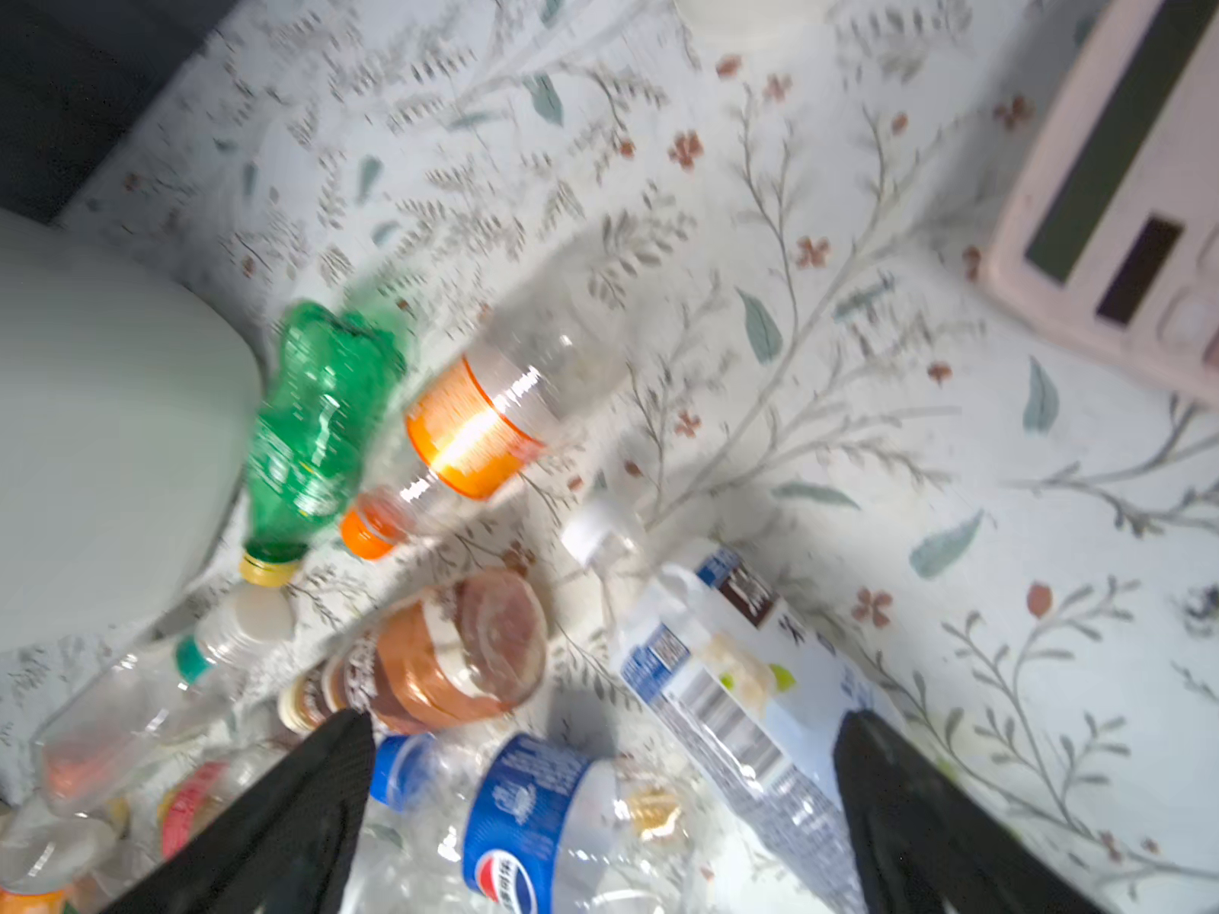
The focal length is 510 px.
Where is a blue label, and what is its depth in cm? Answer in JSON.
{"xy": [523, 801], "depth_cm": 20.0}
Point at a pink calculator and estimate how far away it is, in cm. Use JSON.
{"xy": [1173, 252], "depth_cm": 15.8}
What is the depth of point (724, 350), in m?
0.23
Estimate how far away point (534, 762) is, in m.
0.21
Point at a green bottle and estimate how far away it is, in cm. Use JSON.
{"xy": [345, 356], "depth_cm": 27.1}
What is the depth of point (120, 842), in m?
0.38
